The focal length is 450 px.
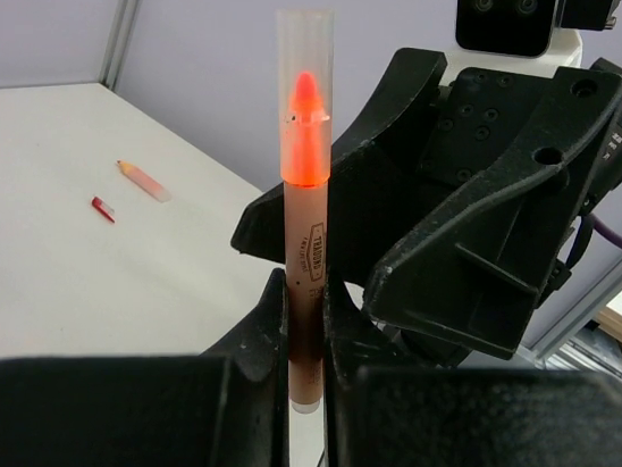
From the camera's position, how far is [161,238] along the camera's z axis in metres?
0.600

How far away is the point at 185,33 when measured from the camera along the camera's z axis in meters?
0.854

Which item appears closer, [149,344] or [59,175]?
[149,344]

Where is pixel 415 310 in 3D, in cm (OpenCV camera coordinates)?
(2.8, 2.1, 12.0)

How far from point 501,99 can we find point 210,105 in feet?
2.606

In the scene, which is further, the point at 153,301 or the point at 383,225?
the point at 153,301

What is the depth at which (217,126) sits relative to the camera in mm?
899

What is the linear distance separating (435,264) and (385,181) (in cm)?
6.2

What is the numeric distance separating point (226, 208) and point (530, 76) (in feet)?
1.998

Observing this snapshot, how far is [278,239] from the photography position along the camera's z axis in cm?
13.6

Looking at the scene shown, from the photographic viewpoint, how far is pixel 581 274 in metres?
0.753

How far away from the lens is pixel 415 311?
0.394 ft

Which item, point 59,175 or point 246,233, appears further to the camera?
point 59,175

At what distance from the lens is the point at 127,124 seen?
806 millimetres

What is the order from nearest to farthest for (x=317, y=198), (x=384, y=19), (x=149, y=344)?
(x=317, y=198), (x=149, y=344), (x=384, y=19)

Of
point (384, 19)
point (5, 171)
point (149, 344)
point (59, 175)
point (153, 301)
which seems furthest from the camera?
point (384, 19)

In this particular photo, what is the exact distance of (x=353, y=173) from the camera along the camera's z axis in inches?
6.23

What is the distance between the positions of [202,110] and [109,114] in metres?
0.179

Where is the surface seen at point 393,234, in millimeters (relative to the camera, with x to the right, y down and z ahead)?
(34, 0, 183)

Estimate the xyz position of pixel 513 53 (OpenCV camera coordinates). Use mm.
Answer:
(87, -77, 189)

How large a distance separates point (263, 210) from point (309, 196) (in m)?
0.027

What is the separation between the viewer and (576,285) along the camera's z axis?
76.4cm

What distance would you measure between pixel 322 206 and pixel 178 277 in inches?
18.97
